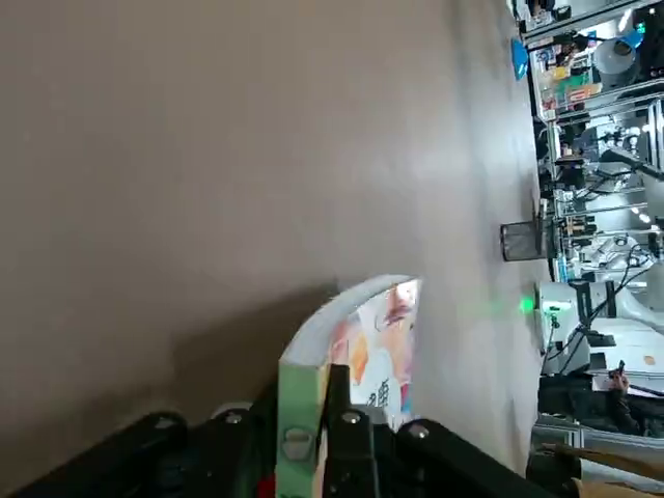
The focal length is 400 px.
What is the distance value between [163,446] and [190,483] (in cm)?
2.4

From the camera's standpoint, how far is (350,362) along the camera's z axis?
0.186m

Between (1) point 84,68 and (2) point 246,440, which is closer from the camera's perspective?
(2) point 246,440

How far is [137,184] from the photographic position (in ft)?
0.489

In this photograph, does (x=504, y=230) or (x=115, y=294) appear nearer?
(x=115, y=294)

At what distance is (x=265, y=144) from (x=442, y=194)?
0.319 meters

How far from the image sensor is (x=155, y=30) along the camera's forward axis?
161 millimetres

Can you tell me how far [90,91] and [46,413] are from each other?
0.343 ft

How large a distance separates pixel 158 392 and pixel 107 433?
21 mm

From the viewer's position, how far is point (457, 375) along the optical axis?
0.468m

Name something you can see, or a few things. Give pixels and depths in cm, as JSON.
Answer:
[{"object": "cover", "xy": [379, 332], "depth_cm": 21.2}]

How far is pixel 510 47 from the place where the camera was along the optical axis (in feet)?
4.204

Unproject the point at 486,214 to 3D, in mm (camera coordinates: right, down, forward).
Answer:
(265, -71, 699)

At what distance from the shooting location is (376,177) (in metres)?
0.329

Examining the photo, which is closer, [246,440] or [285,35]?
[246,440]

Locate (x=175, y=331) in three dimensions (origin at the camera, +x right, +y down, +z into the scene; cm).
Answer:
(-6.2, 3.0, 15.7)

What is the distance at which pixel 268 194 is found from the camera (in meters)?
0.212

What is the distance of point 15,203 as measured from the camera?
0.116 meters
